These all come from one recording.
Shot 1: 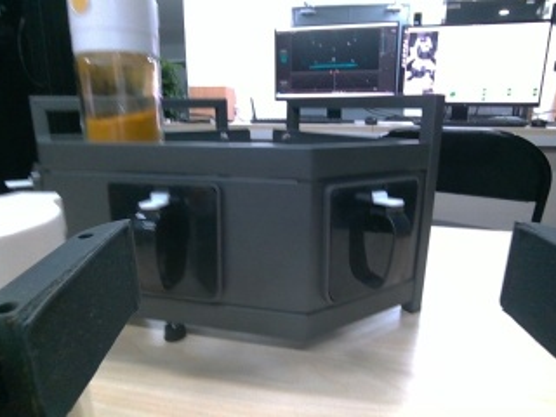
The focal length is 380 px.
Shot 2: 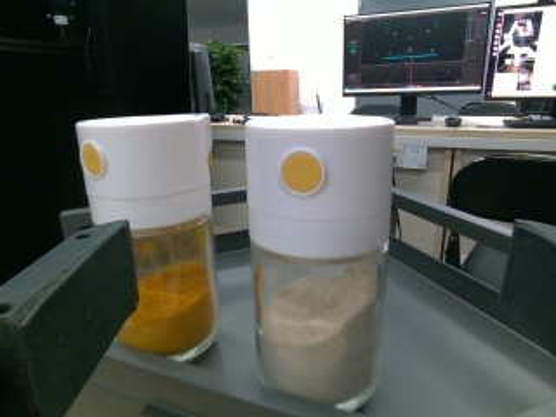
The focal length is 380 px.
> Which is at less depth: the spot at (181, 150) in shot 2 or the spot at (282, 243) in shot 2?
the spot at (282, 243) in shot 2
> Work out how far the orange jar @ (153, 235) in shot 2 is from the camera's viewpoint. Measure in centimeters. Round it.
about 19 cm
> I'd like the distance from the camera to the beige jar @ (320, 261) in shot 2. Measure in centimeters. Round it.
about 15 cm
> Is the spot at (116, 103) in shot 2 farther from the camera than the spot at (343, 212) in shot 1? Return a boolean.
true
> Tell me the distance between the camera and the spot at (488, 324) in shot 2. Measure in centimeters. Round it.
about 25 cm
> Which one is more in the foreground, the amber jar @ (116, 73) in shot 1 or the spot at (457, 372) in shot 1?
the spot at (457, 372) in shot 1
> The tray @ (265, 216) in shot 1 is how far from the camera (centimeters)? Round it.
about 22 cm
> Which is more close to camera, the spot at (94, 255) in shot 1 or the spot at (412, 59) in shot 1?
the spot at (94, 255) in shot 1
